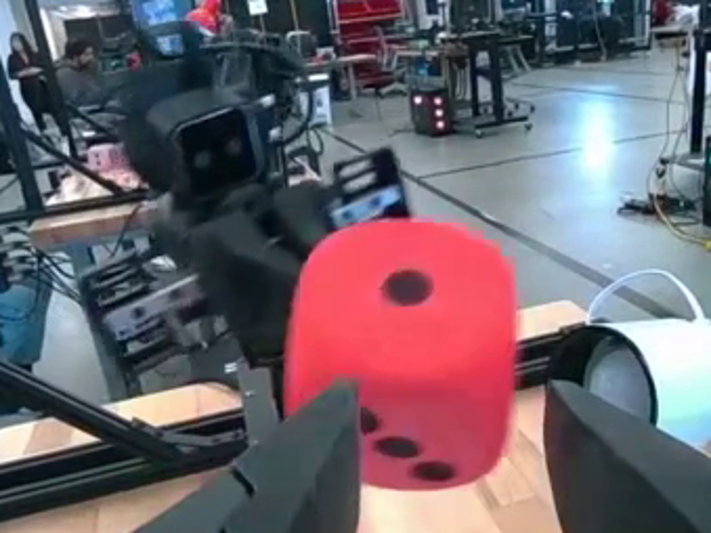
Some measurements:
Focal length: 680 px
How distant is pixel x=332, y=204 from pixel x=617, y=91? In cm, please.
637.9 cm.
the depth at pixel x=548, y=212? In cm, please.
404.9 cm.
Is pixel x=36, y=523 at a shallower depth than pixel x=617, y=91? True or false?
True.
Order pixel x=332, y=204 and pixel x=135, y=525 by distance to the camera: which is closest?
Pixel x=332, y=204.
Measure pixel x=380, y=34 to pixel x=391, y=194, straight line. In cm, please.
557.0 cm.
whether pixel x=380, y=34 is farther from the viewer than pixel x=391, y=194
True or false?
True.
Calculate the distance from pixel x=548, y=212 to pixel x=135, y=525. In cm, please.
373.7 cm.
